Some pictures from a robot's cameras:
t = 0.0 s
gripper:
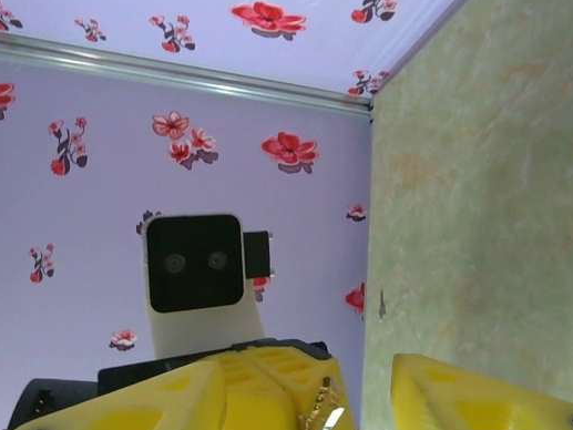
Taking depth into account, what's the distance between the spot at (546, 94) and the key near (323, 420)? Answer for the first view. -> 16 inches
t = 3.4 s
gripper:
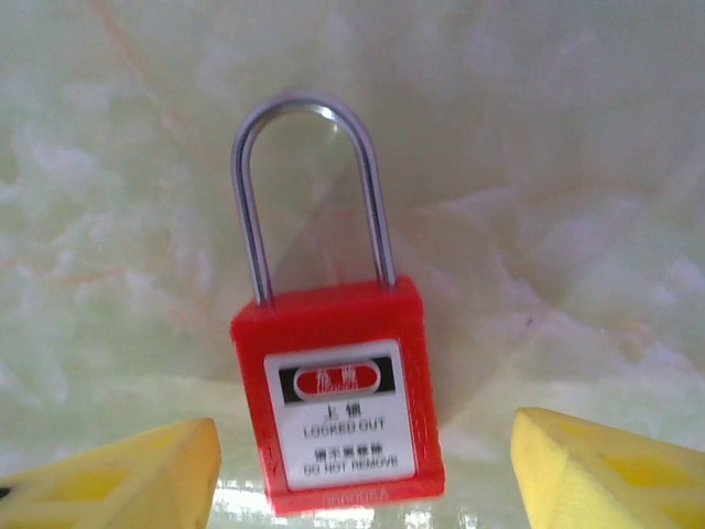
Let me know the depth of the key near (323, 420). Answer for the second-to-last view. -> 4 inches
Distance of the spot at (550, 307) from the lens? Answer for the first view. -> 15 inches
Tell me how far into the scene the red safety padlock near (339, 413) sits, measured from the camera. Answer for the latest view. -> 3 inches
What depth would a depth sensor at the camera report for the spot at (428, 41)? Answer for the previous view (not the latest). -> 25 inches
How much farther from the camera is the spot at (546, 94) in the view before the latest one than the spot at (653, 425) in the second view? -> 11 inches
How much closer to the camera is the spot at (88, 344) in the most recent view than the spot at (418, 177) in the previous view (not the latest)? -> 21 inches
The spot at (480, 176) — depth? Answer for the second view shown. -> 4 inches
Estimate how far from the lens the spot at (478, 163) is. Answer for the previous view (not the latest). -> 19 inches
